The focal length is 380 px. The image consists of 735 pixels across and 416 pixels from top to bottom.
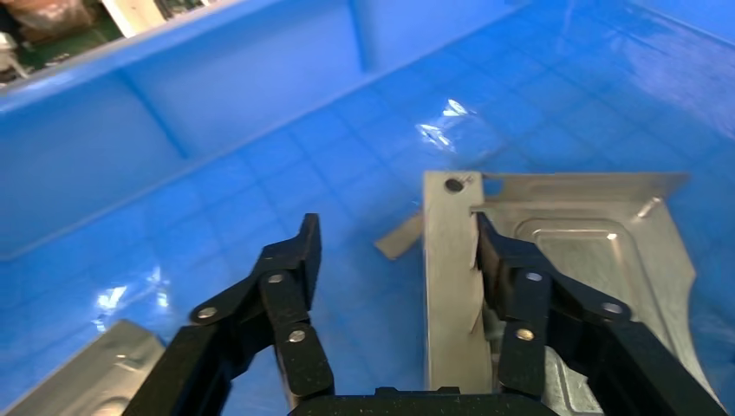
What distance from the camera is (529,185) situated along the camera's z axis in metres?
0.211

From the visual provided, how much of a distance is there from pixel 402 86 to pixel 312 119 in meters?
0.081

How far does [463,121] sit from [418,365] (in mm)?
181

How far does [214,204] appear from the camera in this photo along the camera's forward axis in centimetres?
27.3

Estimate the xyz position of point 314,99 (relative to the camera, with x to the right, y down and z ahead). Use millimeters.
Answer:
(-45, -93, 311)

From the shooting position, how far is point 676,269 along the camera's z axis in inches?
7.44

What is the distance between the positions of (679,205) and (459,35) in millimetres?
223

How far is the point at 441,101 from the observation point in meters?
0.302

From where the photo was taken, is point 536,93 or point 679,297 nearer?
point 679,297

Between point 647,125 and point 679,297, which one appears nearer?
point 679,297

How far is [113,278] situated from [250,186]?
0.351ft

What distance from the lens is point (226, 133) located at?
0.955 ft

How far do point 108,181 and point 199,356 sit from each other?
23.7 cm

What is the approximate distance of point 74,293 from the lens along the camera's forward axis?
24.5 cm

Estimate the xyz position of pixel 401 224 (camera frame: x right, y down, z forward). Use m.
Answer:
(0.021, 0.007, 0.243)

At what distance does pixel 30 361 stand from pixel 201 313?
0.201 meters

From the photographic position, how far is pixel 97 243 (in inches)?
10.48

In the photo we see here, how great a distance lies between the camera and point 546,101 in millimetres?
288

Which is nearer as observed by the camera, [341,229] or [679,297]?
[679,297]

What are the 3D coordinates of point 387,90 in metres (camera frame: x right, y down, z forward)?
(0.016, -0.103, 0.319)

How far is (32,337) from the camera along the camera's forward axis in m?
0.231
